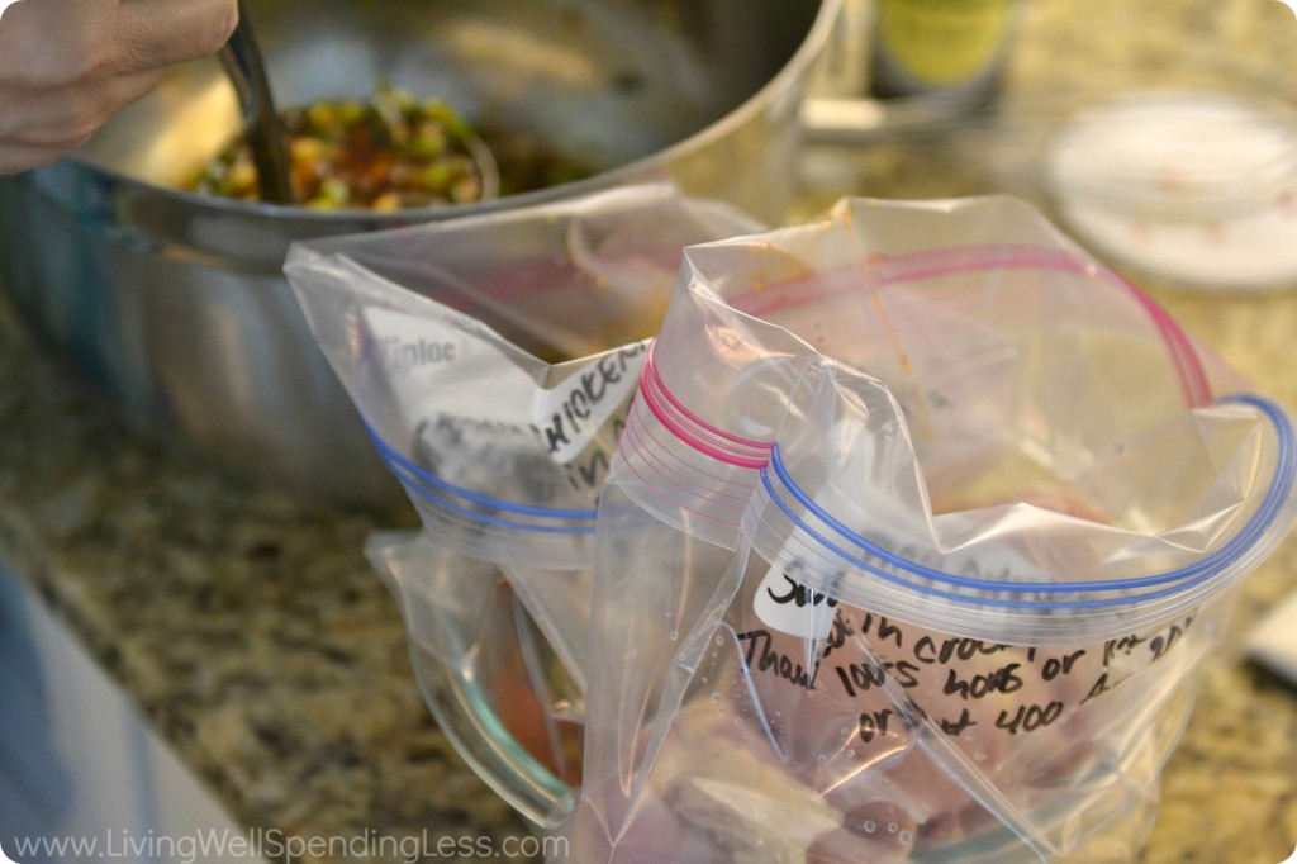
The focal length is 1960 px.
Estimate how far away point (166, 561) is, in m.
0.736
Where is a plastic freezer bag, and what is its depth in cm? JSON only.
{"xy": [958, 390], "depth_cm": 63.9}
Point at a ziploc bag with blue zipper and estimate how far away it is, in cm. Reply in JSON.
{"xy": [502, 440], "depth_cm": 60.0}
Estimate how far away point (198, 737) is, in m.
0.675
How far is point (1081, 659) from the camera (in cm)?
55.5
